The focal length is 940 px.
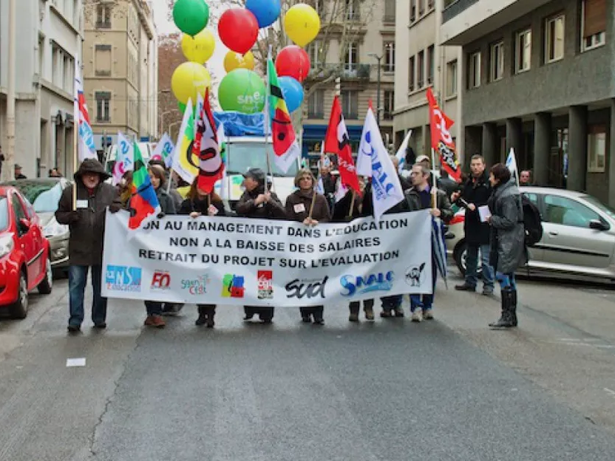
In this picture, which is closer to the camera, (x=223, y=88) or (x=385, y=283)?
(x=385, y=283)

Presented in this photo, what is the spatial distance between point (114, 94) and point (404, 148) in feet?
206

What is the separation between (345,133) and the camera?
1107 centimetres

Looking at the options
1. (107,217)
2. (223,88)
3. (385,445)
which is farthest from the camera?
(223,88)

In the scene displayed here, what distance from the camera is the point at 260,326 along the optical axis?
10.7 m

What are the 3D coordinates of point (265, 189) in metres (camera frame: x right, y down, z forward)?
(-0.48, -0.47, 10.81)

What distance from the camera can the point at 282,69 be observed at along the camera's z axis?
2462 centimetres

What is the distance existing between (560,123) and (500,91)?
2751 millimetres

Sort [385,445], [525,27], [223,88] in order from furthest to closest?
1. [525,27]
2. [223,88]
3. [385,445]

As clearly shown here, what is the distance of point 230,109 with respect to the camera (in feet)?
70.0

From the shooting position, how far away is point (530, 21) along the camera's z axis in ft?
95.7

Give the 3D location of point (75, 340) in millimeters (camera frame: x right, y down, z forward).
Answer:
(-2443, 1161, 9826)

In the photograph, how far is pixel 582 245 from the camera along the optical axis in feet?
50.4

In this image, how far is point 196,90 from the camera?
21.9 metres

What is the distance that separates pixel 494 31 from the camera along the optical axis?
1284 inches

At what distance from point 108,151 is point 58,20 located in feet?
53.9

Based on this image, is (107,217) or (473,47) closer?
(107,217)

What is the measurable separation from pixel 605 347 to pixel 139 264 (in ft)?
16.9

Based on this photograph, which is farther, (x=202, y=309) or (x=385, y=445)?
(x=202, y=309)

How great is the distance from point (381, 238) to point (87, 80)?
66457 mm

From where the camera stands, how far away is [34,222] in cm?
1289

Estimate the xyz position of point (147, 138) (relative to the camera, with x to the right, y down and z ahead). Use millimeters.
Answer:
(-10209, -5870, 59738)

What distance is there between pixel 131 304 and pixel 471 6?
22.4 metres
